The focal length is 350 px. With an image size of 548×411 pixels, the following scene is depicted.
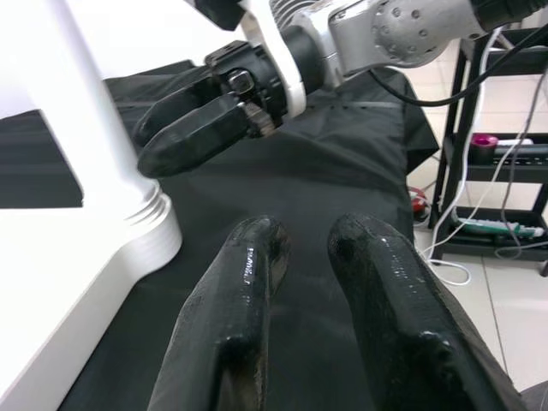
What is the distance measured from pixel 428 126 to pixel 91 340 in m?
0.53

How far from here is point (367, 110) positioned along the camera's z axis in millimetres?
403

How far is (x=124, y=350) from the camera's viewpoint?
186mm

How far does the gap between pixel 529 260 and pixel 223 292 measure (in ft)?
3.73

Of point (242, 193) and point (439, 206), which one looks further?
point (439, 206)

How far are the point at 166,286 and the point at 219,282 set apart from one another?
0.17m

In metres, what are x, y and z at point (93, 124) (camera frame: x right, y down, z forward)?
(-0.096, -0.041, 0.182)

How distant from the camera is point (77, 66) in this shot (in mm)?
173

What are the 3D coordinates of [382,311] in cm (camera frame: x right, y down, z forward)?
(2.0, 2.0, 6.5)

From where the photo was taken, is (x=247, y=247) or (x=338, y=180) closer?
(x=247, y=247)

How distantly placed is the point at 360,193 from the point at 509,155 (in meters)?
0.74

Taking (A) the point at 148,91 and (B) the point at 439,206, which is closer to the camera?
(A) the point at 148,91

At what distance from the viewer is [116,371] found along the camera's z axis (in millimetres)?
177

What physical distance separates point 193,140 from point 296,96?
71 mm

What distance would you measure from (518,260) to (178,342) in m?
1.15

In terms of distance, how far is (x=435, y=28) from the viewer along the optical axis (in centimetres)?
20.5

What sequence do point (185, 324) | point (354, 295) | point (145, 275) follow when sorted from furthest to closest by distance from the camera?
point (145, 275) → point (354, 295) → point (185, 324)

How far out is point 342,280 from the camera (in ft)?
0.31

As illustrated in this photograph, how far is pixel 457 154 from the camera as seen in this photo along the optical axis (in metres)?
0.84

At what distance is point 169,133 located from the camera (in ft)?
0.64

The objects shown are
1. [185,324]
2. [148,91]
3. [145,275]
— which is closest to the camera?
[185,324]

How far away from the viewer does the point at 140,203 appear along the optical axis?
0.21 m

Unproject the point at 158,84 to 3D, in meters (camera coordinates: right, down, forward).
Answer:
(-0.183, -0.184, 0.539)
